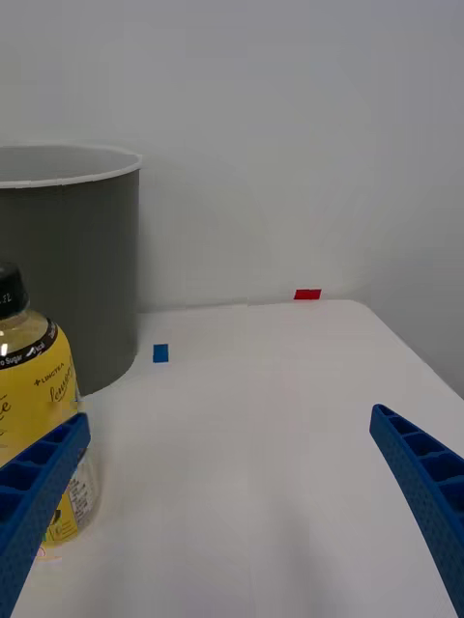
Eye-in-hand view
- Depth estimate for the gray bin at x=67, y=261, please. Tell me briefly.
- The distance from the camera to the gray bin at x=67, y=261 is 31.6 centimetres.
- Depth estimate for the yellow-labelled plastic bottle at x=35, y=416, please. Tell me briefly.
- The distance from the camera to the yellow-labelled plastic bottle at x=35, y=416 is 21.2 centimetres.
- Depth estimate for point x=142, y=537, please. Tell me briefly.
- The distance from the camera to point x=142, y=537 is 28.4 centimetres.
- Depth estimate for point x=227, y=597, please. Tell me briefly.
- The distance from the camera to point x=227, y=597 is 25.3 centimetres.
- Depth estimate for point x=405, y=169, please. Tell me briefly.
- The distance from the camera to point x=405, y=169 is 52.1 centimetres.
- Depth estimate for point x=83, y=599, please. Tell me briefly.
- The distance from the camera to point x=83, y=599 is 24.8 centimetres.
